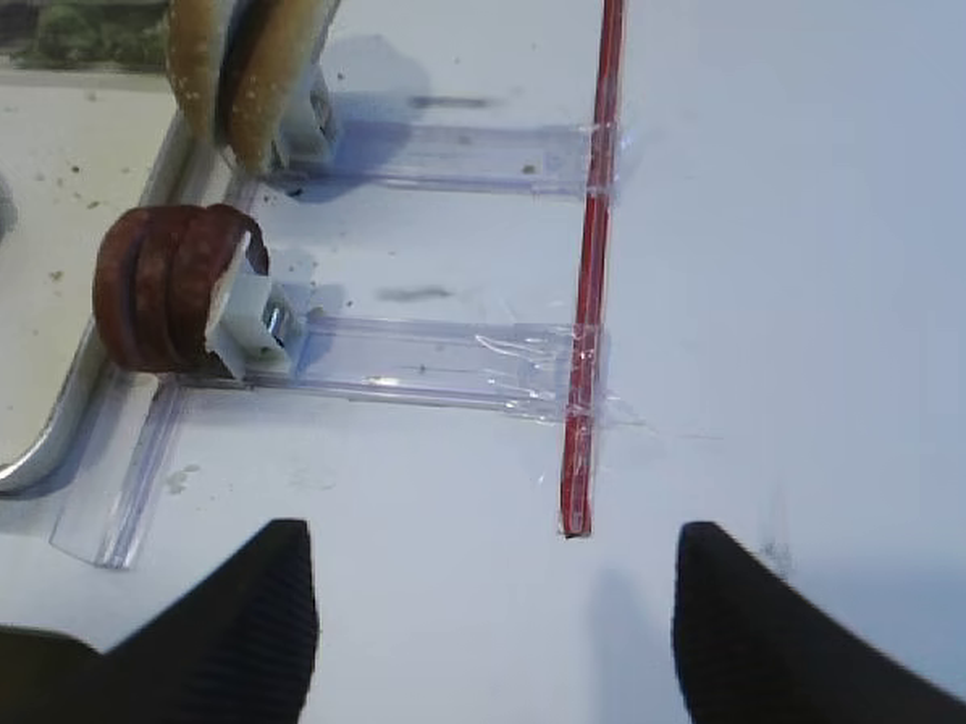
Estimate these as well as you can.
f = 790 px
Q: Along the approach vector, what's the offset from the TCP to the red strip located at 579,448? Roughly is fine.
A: Approximately 17 cm.
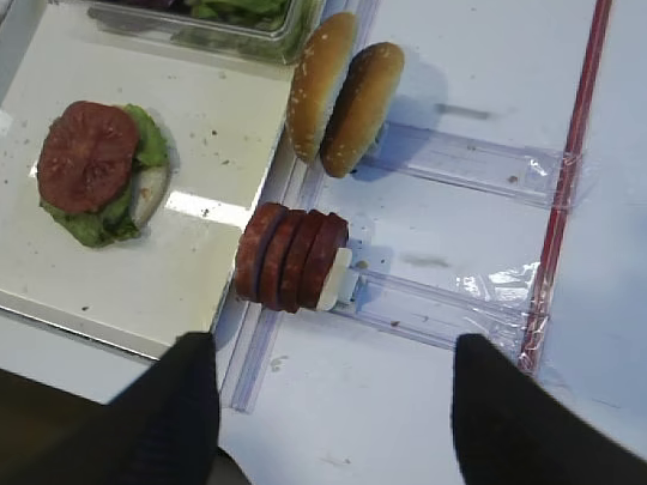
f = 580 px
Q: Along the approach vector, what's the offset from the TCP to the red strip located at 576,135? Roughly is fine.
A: Approximately 29 cm.
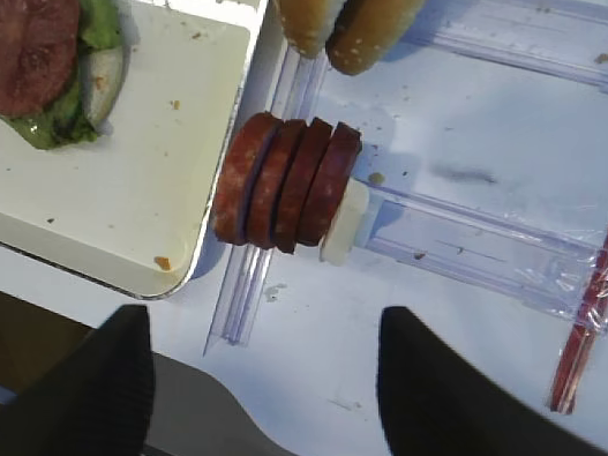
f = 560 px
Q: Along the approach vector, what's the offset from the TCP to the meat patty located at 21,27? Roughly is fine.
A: Approximately 22 cm.
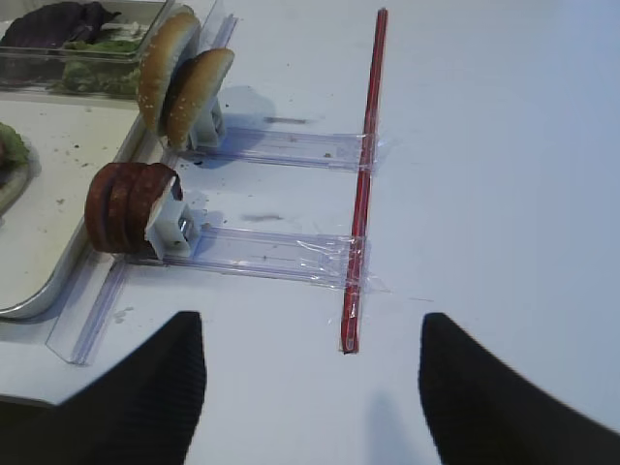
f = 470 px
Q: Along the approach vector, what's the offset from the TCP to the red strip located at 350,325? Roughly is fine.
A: Approximately 16 cm.
